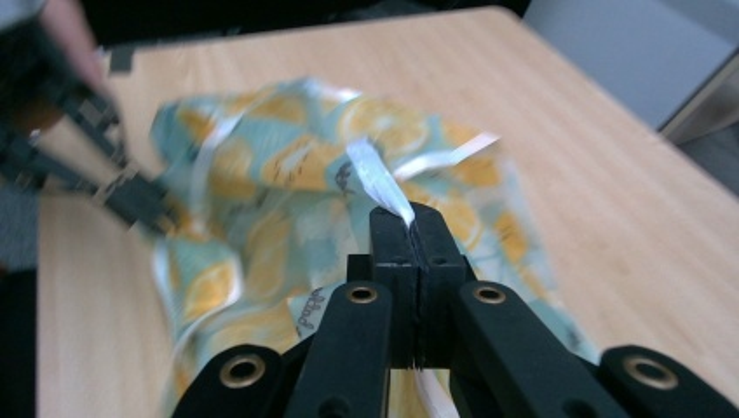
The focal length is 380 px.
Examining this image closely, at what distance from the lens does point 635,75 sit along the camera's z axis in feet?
4.122

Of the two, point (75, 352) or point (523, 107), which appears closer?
point (75, 352)

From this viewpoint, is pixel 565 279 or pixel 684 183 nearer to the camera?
pixel 565 279

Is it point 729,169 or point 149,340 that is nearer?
point 149,340

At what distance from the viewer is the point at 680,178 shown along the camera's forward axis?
39.5 cm

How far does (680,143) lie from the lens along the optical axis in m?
1.403

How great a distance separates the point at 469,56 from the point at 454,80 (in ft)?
0.216

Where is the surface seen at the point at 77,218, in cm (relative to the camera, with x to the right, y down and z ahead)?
(-21.5, 0.7, 27.7)

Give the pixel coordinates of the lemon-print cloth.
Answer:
(288,201)

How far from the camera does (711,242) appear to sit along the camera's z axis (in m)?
0.346

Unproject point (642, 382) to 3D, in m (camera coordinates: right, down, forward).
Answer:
(0.038, 0.024, 0.052)

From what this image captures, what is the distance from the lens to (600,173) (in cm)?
38.3

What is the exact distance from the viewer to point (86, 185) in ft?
0.622

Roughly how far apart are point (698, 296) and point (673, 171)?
0.511ft

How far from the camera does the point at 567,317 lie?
280 millimetres

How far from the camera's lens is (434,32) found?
1.677ft

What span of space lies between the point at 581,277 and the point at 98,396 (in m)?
0.342

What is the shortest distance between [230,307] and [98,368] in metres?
0.085
